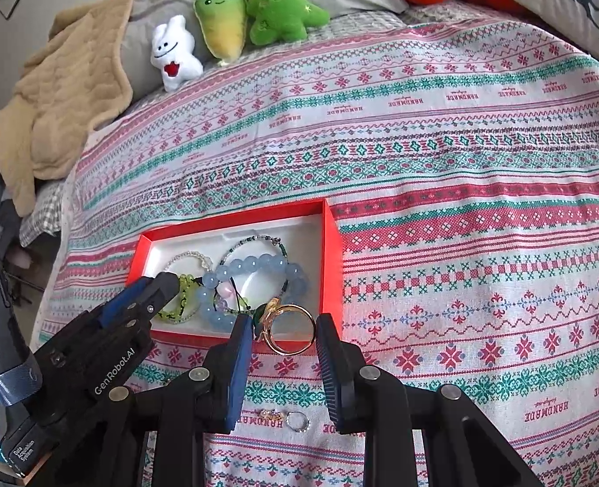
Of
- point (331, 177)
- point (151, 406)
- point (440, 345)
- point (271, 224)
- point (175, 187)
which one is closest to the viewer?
point (151, 406)

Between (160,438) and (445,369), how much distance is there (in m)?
0.164

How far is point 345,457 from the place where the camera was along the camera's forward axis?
137 millimetres

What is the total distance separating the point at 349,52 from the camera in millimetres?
307

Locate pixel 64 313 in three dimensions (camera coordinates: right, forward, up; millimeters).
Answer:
(-375, 303, -109)

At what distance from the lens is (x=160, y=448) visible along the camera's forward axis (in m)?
0.043

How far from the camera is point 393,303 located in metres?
0.184

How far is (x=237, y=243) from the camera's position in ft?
0.689

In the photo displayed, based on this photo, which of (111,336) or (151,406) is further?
(111,336)

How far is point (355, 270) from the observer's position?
21.0 cm

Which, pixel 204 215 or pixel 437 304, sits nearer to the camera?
pixel 437 304

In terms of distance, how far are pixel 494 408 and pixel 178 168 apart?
440mm

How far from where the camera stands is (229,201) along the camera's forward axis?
27.4cm

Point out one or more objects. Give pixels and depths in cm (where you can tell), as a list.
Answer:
- small silver ring (297, 421)
- gold ring (290, 326)
- bedspread (471, 175): 19.8 cm

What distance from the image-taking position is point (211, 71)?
0.498 metres

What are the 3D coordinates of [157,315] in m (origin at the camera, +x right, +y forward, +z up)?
(-0.119, 0.201, -0.060)

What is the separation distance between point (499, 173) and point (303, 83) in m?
0.257

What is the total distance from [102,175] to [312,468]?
0.612m
